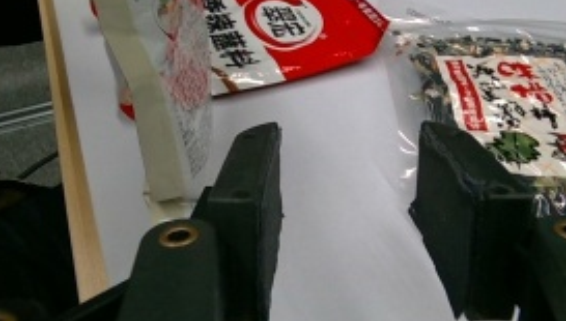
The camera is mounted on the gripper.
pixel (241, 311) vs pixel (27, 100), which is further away pixel (27, 100)
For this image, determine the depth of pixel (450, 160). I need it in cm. 8.3 cm
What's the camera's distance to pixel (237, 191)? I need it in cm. 7.6 cm
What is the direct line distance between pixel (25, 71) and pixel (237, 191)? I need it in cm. 158.5 cm
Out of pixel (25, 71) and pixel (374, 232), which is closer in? pixel (374, 232)
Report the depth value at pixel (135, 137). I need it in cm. 29.9 cm
